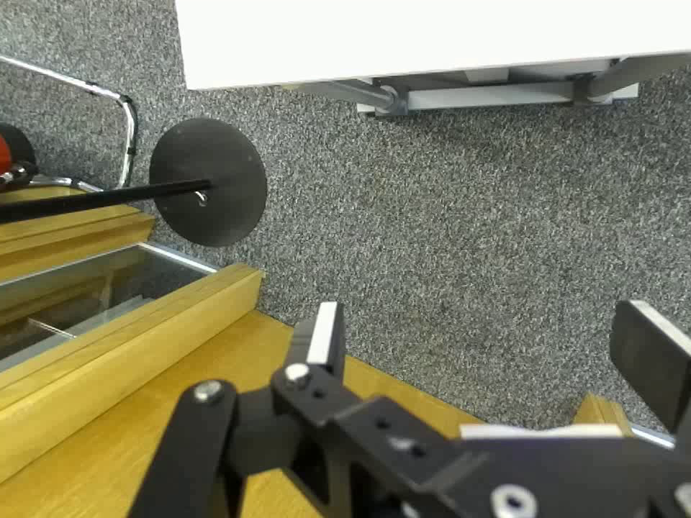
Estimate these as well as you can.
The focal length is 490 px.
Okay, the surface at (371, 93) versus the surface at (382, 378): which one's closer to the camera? The surface at (371, 93)
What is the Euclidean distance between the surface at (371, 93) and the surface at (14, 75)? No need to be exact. About 116 cm
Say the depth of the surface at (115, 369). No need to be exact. About 88 cm
